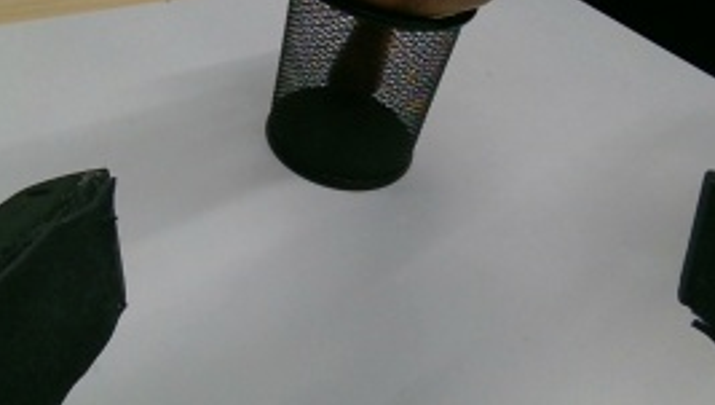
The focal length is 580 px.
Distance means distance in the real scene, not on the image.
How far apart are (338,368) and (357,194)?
0.101m

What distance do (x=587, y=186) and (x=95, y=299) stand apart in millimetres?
326

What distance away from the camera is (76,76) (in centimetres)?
31.6

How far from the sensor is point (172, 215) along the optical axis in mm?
262

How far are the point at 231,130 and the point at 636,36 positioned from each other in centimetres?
43.3

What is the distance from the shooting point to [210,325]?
22.8 cm

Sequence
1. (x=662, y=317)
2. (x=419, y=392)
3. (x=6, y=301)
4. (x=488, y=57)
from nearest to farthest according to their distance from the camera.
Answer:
(x=6, y=301), (x=419, y=392), (x=662, y=317), (x=488, y=57)

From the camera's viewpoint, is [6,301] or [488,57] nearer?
[6,301]

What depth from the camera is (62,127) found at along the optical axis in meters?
0.286

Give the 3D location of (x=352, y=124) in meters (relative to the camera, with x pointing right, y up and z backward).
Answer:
(-0.002, 0.037, -0.278)

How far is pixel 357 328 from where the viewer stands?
9.55 inches

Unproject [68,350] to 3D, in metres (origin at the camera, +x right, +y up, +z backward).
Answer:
(-0.038, -0.019, -0.077)

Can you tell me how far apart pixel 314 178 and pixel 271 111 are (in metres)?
0.044

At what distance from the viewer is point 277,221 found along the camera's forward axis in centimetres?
27.5

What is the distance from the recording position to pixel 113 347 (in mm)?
212

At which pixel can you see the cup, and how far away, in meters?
[368,89], 0.262 meters

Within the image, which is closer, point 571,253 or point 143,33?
point 571,253

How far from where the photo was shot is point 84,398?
197 millimetres
